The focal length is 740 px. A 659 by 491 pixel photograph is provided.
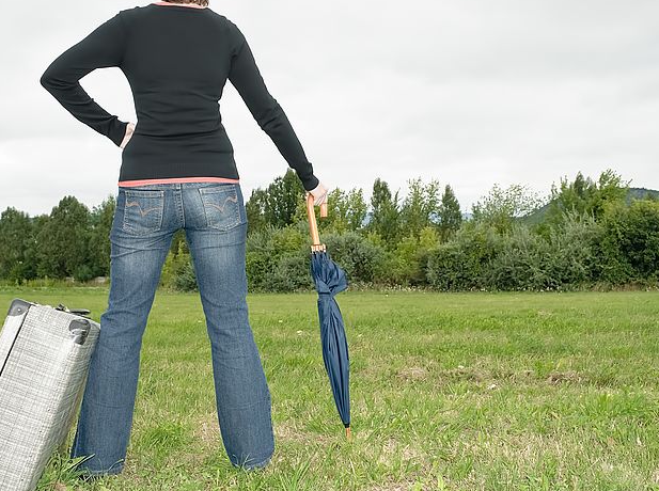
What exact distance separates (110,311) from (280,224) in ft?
151

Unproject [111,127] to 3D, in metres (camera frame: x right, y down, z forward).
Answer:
(-1.10, -0.60, 3.76)

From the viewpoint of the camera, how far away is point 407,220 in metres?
50.1

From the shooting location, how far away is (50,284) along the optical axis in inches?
1689

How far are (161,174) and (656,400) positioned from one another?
158 inches

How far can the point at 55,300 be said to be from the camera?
2550 centimetres

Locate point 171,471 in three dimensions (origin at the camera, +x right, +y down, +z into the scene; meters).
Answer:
(-0.81, 1.16, 3.83)

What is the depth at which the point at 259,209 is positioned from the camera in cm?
5071

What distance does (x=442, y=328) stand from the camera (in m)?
11.6

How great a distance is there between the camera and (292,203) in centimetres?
5111

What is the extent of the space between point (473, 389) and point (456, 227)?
4707 cm

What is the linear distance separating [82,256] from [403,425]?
4136 centimetres

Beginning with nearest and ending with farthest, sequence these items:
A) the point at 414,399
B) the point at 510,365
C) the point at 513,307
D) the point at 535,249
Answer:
the point at 414,399, the point at 510,365, the point at 513,307, the point at 535,249

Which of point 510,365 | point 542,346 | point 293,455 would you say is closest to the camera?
point 293,455

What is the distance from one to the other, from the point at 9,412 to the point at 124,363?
1.86ft

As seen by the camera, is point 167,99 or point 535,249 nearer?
point 167,99

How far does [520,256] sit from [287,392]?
26.4 metres

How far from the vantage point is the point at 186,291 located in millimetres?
36256

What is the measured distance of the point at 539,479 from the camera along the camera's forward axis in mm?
3552

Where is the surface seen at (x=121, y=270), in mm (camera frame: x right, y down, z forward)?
(-1000, 121, 3574)

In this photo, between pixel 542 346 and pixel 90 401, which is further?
pixel 542 346

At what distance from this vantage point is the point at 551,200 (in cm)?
5279

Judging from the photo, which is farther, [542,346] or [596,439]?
[542,346]
